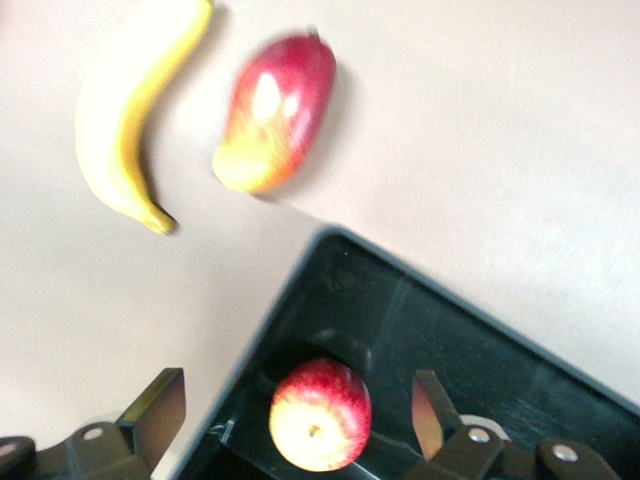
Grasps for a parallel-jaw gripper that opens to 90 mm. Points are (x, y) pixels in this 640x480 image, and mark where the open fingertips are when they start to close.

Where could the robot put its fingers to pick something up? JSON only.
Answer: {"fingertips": [[228, 96], [331, 139]]}

